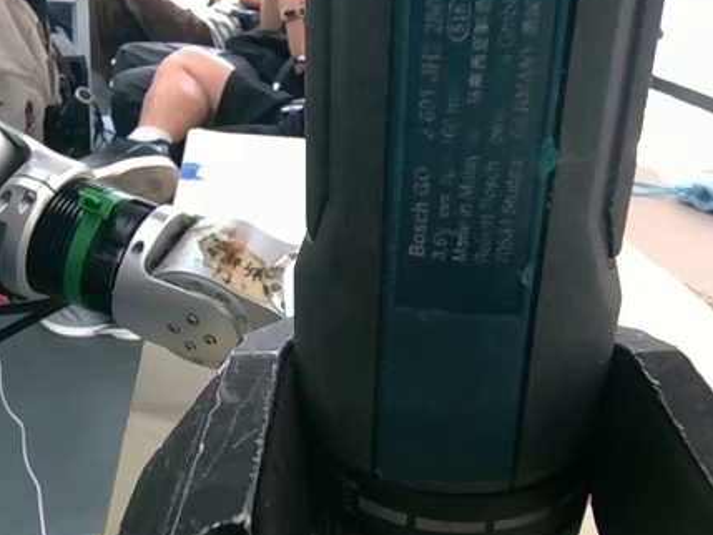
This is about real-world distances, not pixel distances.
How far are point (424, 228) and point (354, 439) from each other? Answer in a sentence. A string stretched from point (424, 228) to point (354, 439) would measure 26 millimeters.
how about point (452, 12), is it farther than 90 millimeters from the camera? no
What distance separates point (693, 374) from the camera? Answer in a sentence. The distance from the camera to point (693, 374) comes out to 68 millimeters.
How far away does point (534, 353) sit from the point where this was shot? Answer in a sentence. The distance between the lens and point (534, 353) is 65 millimeters.
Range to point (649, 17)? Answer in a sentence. The distance from the camera to point (649, 17) comes out to 59 millimeters.
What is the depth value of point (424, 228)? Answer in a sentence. Looking through the camera, point (424, 228) is about 62 millimeters away.
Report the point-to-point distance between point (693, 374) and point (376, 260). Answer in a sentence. The Euclidean distance from point (693, 374) to point (376, 260) measures 37 millimeters.
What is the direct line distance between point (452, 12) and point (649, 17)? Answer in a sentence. The 3D distance between point (452, 12) and point (649, 17) comes to 19 millimeters.
